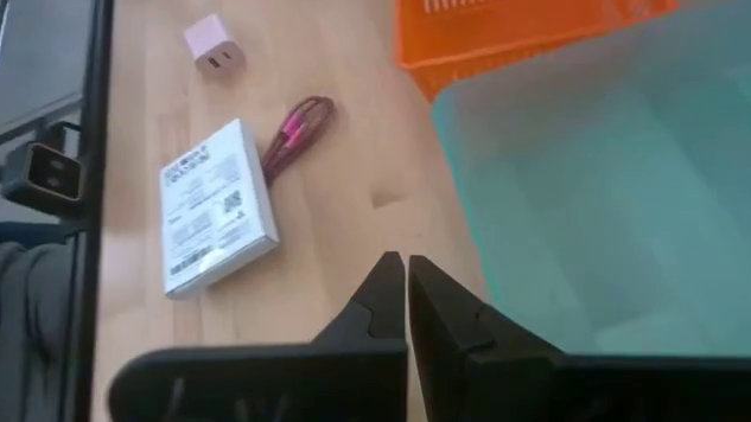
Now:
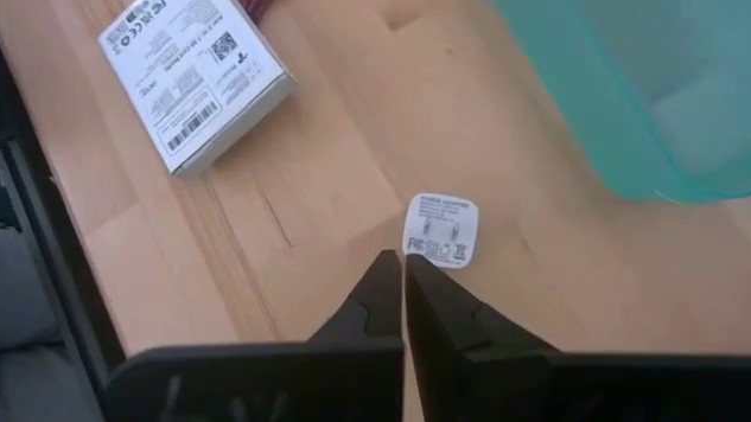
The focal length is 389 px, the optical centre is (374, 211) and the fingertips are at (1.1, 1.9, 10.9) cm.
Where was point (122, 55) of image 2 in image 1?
[169, 188]
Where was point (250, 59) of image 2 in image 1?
[245, 218]
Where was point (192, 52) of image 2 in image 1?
[211, 200]
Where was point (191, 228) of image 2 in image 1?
[174, 338]
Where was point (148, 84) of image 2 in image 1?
[175, 217]
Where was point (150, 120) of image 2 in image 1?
[168, 245]
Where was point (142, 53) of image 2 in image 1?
[180, 191]
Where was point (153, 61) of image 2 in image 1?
[185, 199]
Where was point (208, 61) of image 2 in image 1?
[218, 210]
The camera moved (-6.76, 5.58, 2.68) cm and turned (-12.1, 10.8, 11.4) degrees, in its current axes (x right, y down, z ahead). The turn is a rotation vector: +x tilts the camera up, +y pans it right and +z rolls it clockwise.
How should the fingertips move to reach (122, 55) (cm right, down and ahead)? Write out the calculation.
Same point in image 1: (169, 188)
Lens distortion: small
Corrected for the turn = (169, 188) rotated by (12.1, -10.8, -11.4) degrees = (47, 151)
Shift in y = 151 - 55 = 96 px
Pixels from centre = 151 - 211 = -60 px
Depth = (focal length * move down - pixels from centre * move ahead) / shift = (389 * 5.58 - (-60) * 2.68) / 96 = (2170.62 - (-160.8)) / 96 = 2331.42 / 96 = 24.3 cm
Right of the camera ≈ -16.0 cm
Down from the camera ≈ -9.9 cm
From the fingertips = (right, down, depth) - fingertips = (-16.0, -9.9, 24.3) - (1.1, 1.9, 10.9) = (-17.1, -11.8, 13.4) cm
Between the fingers? no
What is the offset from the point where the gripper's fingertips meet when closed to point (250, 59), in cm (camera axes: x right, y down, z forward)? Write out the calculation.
Same point in image 1: (245, 218)
Lens distortion: small
Corrected for the turn = (245, 218) rotated by (12.1, -10.8, -11.4) degrees = (151, 168)
Shift in y = 168 - 59 = 109 px
Pixels from centre = 168 - 211 = -43 px
Depth = (focal length * move down - pixels from centre * move ahead) / shift = (389 * 5.58 - (-43) * 2.68) / 109 = (2170.62 - (-115.24)) / 109 = 2285.86 / 109 = 21.0 cm
Right of the camera = (x - centre x) * depth / focal length = (250 - 374) * 21.0 / 389 = -6.7 cm
Down from the camera = (y - centre y) * depth / focal length = (59 - 211) * 21.0 / 389 = -8.2 cm
From the fingertips = (right, down, depth) - fingertips = (-6.7, -8.2, 21.0) - (1.1, 1.9, 10.9) = (-7.8, -10.1, 10.1) cm
Between the fingers? no
